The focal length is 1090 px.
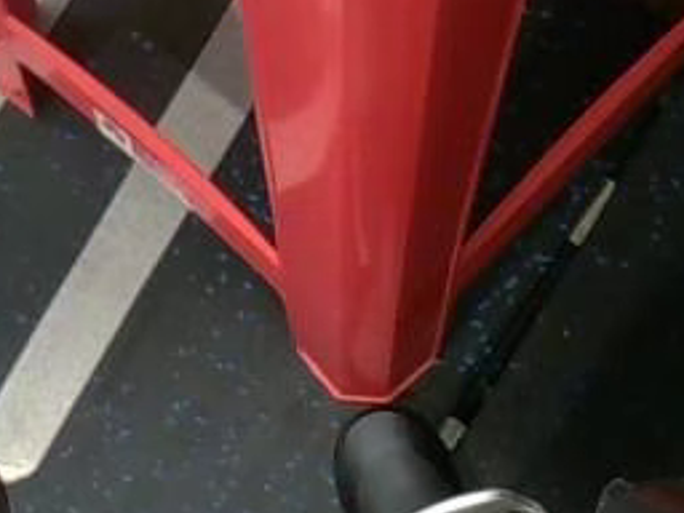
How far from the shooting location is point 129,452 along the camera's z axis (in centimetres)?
64.4

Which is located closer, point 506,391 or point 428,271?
point 428,271

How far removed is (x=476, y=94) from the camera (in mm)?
337

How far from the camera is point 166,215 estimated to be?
66.4 centimetres

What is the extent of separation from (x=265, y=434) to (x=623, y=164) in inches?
10.21

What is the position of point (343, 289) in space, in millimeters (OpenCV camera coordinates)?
(0, 15, 477)

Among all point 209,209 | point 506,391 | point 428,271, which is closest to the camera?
point 428,271

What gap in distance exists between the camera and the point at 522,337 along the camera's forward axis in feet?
2.14

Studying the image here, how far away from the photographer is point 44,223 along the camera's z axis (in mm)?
665

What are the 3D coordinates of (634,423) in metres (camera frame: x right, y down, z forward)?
(0.166, 0.097, 0.641)

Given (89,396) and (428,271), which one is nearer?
(428,271)

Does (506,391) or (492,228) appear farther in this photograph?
(506,391)

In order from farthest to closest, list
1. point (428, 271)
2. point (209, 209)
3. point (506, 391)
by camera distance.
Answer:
1. point (506, 391)
2. point (209, 209)
3. point (428, 271)

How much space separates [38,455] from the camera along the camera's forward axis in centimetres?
64.5

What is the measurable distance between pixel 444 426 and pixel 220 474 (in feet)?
0.45

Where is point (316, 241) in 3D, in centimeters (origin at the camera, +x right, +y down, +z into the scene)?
(-1.1, -0.5, 44.6)

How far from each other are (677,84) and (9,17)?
1.238 ft

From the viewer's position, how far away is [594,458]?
63.9 cm

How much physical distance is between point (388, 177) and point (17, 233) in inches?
14.46

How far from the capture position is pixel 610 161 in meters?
0.66

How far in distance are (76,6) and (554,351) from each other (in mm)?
364

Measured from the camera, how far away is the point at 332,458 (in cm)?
63.4

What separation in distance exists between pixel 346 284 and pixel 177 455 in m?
0.23
